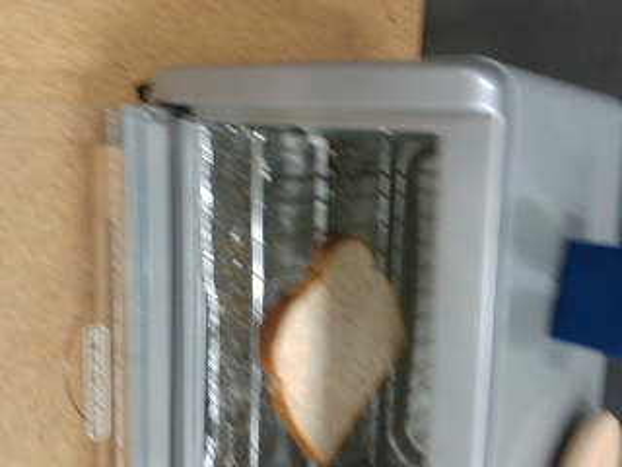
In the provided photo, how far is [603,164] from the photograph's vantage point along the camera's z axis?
1.105 feet

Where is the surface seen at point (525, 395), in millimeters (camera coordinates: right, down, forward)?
(96, 77, 279)

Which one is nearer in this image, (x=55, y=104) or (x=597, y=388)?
(x=55, y=104)

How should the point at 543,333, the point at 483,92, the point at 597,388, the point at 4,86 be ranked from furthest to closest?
1. the point at 597,388
2. the point at 4,86
3. the point at 543,333
4. the point at 483,92

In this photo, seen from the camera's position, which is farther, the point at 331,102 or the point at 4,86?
the point at 4,86

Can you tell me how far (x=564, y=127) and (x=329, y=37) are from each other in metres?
0.282

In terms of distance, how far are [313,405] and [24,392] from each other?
6.77 inches

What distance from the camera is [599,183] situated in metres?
0.334

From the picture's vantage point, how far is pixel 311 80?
0.846 ft

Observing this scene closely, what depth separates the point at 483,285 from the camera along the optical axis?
24.3 cm

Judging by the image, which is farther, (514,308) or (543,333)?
(543,333)

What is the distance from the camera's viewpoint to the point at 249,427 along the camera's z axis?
1.139 feet

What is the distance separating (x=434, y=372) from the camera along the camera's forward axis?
0.256 m

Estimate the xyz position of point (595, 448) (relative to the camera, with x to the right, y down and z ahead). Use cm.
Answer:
(14.5, 11.5, 31.5)

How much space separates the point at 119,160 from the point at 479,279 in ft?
0.616

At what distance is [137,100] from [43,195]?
0.278ft

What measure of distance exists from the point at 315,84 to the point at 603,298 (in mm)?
164

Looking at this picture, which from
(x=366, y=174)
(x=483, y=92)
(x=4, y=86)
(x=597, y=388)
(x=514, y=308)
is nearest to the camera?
(x=483, y=92)

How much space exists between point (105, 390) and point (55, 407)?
67 mm

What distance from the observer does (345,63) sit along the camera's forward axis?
25.2 centimetres

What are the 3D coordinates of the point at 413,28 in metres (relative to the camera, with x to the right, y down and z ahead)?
(0.095, -0.207, 0.611)

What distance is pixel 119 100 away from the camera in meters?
0.373

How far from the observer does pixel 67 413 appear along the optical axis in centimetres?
37.3
